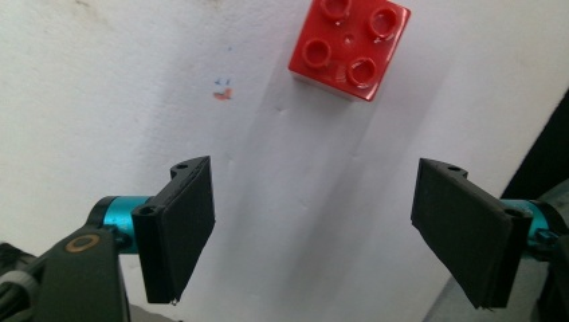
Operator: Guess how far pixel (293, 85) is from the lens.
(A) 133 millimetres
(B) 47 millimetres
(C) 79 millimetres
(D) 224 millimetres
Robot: A
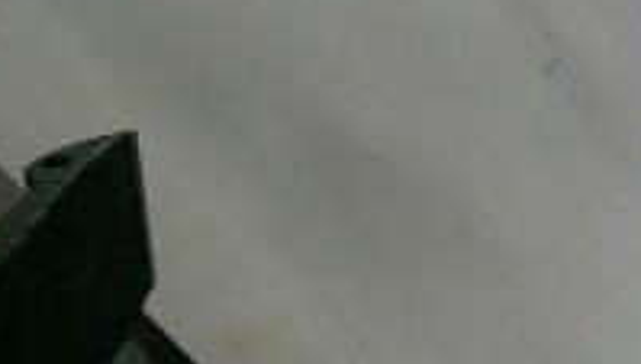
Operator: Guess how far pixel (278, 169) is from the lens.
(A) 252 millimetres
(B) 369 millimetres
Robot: A
